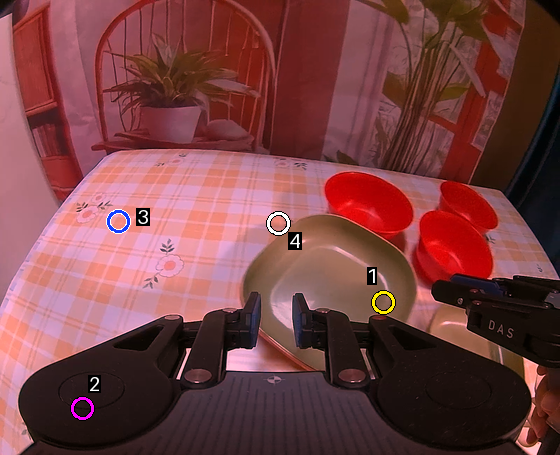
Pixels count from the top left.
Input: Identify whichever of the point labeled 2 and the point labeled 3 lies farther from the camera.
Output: The point labeled 3.
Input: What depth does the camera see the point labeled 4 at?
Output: About 34.1 centimetres.
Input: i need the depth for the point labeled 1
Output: About 24.2 centimetres.
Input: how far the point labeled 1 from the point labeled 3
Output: About 34.8 centimetres.
